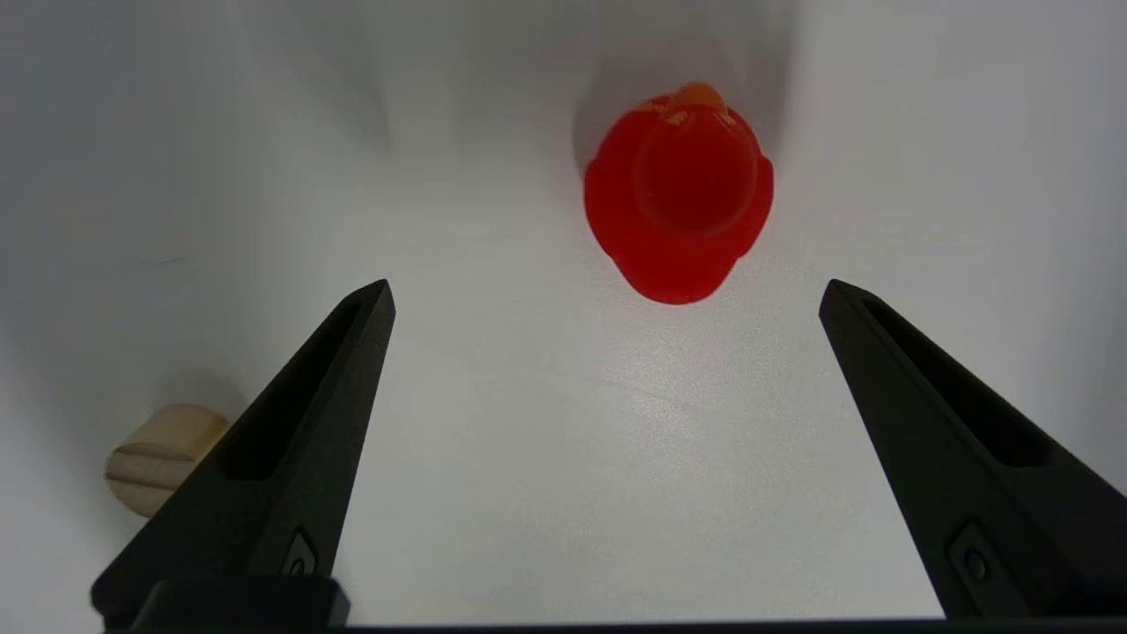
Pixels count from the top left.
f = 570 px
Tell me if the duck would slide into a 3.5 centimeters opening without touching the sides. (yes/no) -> no
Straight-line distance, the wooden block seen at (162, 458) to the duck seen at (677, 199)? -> 16.5 centimeters
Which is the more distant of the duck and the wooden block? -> the wooden block
